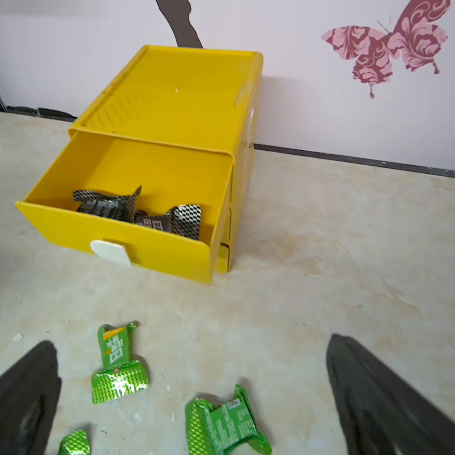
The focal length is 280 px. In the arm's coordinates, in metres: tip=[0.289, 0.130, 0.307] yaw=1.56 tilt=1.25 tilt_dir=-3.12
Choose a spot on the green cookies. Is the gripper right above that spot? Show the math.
Green cookies: pixel (222, 424)
Spot straight below the gripper: (217, 452)
Offset right in the image ≈ 0.007 m
Offset up in the image ≈ 0.019 m
Image right, in the arm's axes = (cos(yaw), sin(yaw)) = (cos(1.56), sin(1.56)) = (0.011, 1.000)
Image up, in the arm's axes = (-sin(yaw), cos(yaw)) = (-1.000, 0.011)
Move = offset right * image right + offset up * image up = 0.007 * (0.011, 1.000) + 0.019 * (-1.000, 0.011) = (-0.019, 0.007) m
Target = tip + move = (0.289, 0.130) + (-0.019, 0.007) = (0.270, 0.137) m
Length of the move = sqrt((-0.019)^2 + 0.007^2) = 0.02025 m
Lined up (within 0.02 m)? 0.02025 >= 0.02, so no
